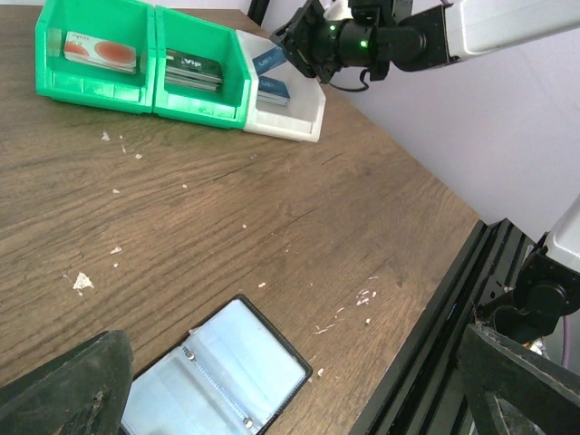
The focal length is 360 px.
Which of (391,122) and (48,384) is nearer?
(48,384)

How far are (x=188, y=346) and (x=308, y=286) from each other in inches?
5.97

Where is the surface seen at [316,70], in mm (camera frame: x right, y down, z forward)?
(33, -218, 514)

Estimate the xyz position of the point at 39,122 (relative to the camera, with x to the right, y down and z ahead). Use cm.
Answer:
(-28.6, -11.0, 39.4)

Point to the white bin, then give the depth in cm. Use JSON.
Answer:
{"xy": [299, 117], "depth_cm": 58.0}

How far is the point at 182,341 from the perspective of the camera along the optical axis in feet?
1.021

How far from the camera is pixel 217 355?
1.001 ft

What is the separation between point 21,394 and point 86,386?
15 millimetres

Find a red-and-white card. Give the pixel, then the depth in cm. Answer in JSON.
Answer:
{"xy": [100, 53], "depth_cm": 49.2}

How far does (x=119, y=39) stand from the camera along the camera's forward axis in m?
0.522

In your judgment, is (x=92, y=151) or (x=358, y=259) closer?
(x=92, y=151)

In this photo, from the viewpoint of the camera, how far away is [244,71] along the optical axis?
0.492m

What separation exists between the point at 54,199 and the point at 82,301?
0.114 meters

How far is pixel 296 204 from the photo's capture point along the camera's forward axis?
19.00 inches

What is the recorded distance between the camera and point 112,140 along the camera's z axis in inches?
16.60

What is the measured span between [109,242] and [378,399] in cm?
30.7

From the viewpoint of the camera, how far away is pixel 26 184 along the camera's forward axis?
342 mm

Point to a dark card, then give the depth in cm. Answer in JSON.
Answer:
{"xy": [192, 71], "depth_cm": 53.8}

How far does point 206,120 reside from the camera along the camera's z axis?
1.571 ft

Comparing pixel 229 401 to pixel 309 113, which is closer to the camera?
pixel 229 401
